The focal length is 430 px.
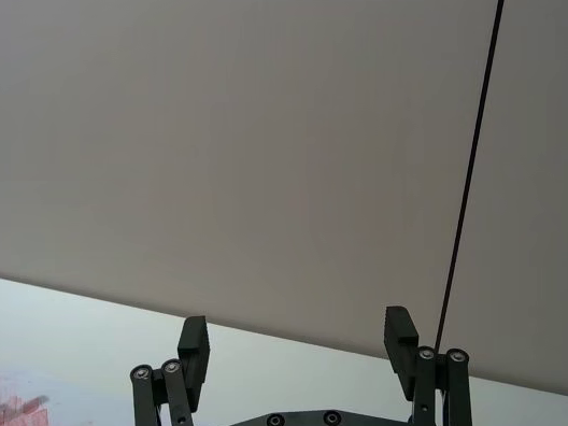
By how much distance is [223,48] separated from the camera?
15.16 inches

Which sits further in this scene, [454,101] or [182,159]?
[182,159]

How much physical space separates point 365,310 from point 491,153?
19.0 cm

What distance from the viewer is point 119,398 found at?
15.34 inches

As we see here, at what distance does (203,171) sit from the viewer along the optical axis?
1.419 feet

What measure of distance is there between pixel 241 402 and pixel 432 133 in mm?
294

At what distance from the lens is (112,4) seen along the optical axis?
403 mm

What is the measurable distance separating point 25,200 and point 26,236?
0.162 ft

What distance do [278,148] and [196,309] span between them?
0.718 feet

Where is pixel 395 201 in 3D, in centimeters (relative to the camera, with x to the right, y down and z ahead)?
(10.1, -1.0, 38.3)

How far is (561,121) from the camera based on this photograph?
0.322m

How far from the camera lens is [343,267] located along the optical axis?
42.0cm

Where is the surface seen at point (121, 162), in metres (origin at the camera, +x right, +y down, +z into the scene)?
(-0.177, -0.054, 0.460)

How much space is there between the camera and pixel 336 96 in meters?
0.369

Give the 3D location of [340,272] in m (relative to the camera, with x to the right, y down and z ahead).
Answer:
(0.056, 0.060, 0.423)

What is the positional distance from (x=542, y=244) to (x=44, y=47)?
1.696ft

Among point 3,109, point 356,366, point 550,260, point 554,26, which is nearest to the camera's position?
point 554,26

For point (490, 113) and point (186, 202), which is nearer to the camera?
point (490, 113)

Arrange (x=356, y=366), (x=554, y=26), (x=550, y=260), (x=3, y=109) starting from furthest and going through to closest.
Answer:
(x=3, y=109) > (x=356, y=366) > (x=550, y=260) > (x=554, y=26)

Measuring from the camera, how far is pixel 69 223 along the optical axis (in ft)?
1.674

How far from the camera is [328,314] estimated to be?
44.3 cm

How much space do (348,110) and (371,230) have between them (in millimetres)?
113

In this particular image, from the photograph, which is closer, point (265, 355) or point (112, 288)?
point (265, 355)
